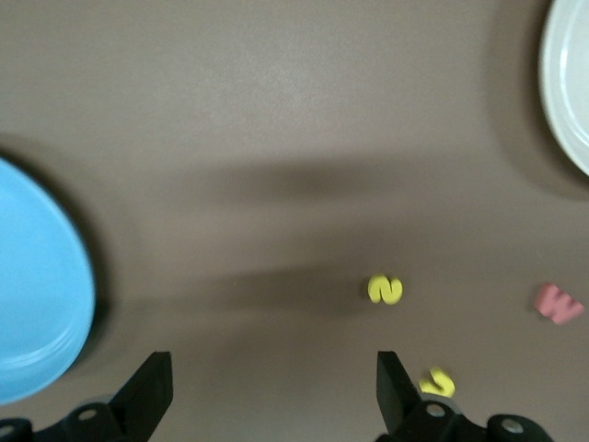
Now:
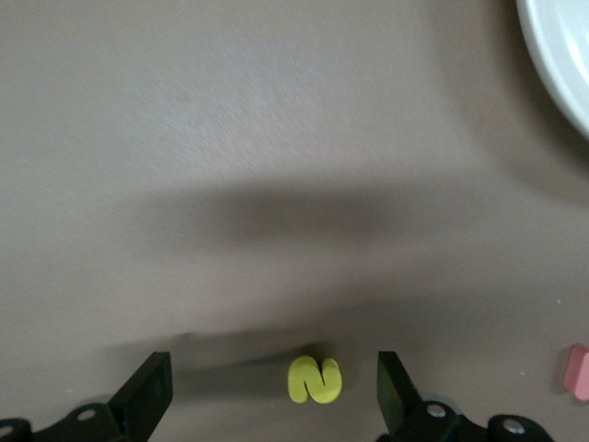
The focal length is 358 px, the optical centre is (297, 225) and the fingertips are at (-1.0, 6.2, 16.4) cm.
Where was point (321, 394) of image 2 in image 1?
[388, 298]
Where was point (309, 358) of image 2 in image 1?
[382, 274]
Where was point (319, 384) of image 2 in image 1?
[388, 291]
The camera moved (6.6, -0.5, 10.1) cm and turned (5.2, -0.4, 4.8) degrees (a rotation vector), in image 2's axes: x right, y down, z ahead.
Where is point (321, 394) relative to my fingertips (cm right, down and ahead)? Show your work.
Match in image 1: (388, 298)
Lens distortion: small
Without the rotation = (388, 298) rotated by (-5.2, 0.4, -4.8) degrees = (400, 324)
Parallax in x = 400 − 321 = 79 px
Pixels from centre = 400 − 297 = 103 px
Depth = (focal length × move right − pixels from centre × move ahead) / parallax = (358 × 6.6 − 103 × 10.1) / 79 = (2362.8 − 1040.3) / 79 = 1322.5 / 79 = 16.7 cm
Right of the camera = (x − centre x) × depth / focal length = (321 − 297) × 16.7 / 358 = 1.1 cm
Down from the camera = (y − centre y) × depth / focal length = (394 − 225) × 16.7 / 358 = 7.9 cm
Offset = (right, down, depth) − fingertips = (1.1, 7.9, 16.7) − (-1.0, 6.2, 16.4) = (2.1, 1.7, 0.3) cm
Between the fingers? no
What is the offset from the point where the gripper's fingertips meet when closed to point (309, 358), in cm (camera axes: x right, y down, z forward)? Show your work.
Match in image 1: (382, 274)
Lens distortion: small
Without the rotation = (382, 274) rotated by (-5.2, 0.4, -4.8) degrees = (391, 300)
Parallax in x = 391 − 309 = 82 px
Pixels from centre = 391 − 297 = 94 px
Depth = (focal length × move right − pixels from centre × move ahead) / parallax = (358 × 6.6 − 94 × 10.1) / 82 = (2362.8 − 949.4) / 82 = 1413.4 / 82 = 17.2 cm
Right of the camera = (x − centre x) × depth / focal length = (309 − 297) × 17.2 / 358 = 0.6 cm
Down from the camera = (y − centre y) × depth / focal length = (358 − 225) × 17.2 / 358 = 6.4 cm
Offset = (right, down, depth) − fingertips = (0.6, 6.4, 17.2) − (-1.0, 6.2, 16.4) = (1.6, 0.2, 0.8) cm
Between the fingers? maybe
